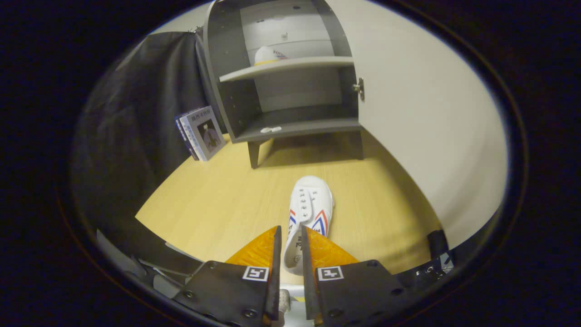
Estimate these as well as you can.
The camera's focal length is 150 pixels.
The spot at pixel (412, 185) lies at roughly 0.29 metres from the camera.
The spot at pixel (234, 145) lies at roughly 0.65 metres from the camera.
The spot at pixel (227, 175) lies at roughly 0.46 metres from the camera.
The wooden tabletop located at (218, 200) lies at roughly 0.36 metres from the camera.
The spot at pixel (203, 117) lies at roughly 0.51 metres from the camera.
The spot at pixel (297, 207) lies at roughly 0.25 metres from the camera.
